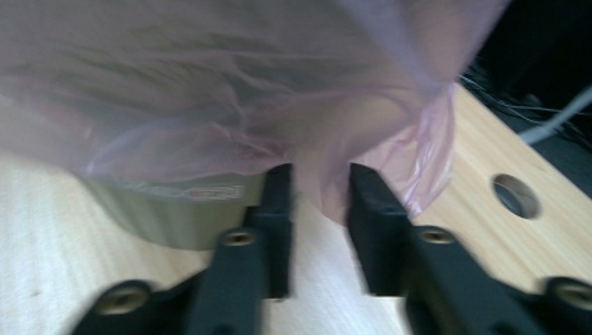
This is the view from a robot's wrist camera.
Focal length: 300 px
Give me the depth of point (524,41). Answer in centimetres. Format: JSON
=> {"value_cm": 132.4}
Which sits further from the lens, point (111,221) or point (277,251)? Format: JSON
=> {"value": "point (111,221)"}
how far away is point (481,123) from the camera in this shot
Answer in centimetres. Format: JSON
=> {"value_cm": 33.9}
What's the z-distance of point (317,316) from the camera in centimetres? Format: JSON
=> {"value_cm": 17.8}
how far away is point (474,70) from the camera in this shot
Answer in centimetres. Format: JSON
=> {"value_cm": 173.0}
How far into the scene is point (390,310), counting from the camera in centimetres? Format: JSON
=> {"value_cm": 19.1}
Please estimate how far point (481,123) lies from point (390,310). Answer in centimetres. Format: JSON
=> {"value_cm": 25.2}
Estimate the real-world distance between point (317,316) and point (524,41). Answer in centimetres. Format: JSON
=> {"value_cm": 164.8}
